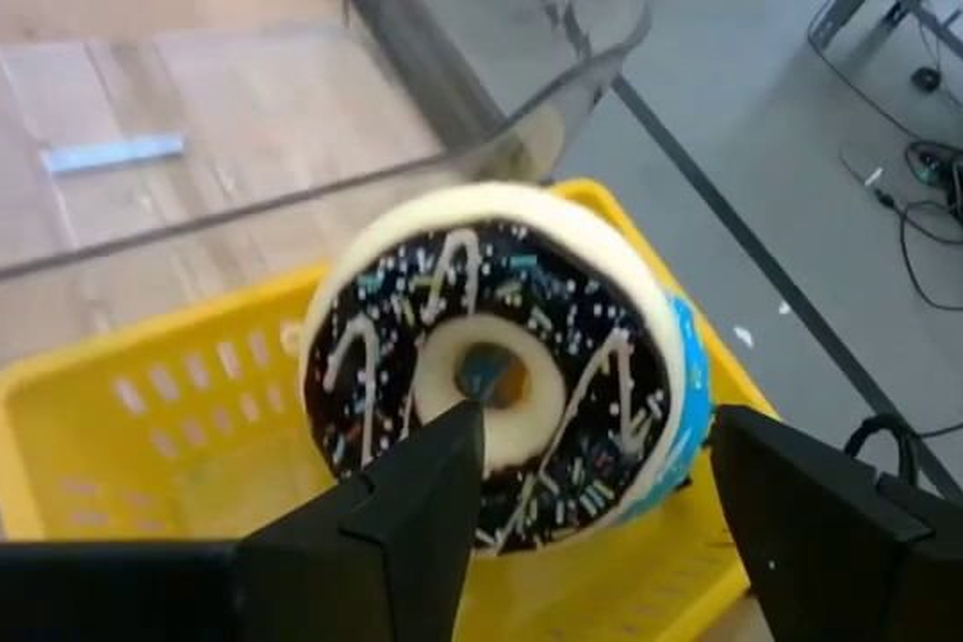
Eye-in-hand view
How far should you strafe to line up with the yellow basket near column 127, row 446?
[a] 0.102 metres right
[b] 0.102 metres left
b

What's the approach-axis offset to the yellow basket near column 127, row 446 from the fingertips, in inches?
0.5 inches

